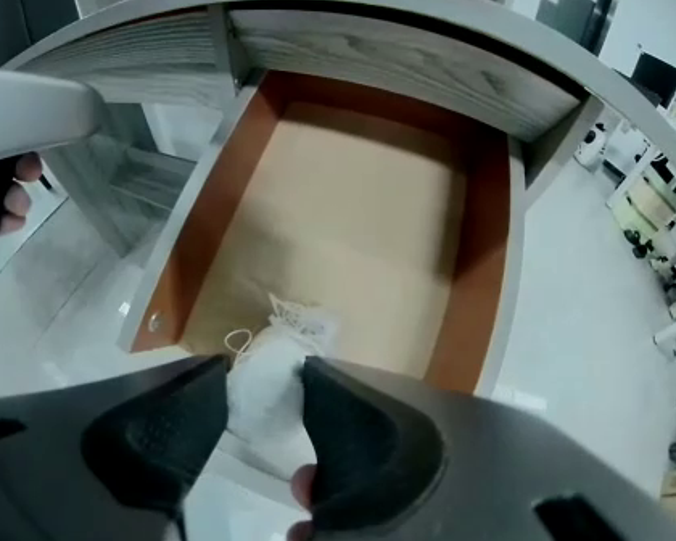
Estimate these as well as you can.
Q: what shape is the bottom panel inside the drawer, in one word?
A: rectangular
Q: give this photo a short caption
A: gripper holding a white pouch at an open drawer
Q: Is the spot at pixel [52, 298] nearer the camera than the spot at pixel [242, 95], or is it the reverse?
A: The spot at pixel [242, 95]
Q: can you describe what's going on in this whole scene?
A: a gripper with dark padded jaws is holding a small white pouch with loose strings at the near end of an open drawer. the drawer has reddish-brown inner sides and a tan bottom, and it's part of a grey wood-grain piece of furniture. there's a pale shiny floor around it, with some cluttered items off to the right.
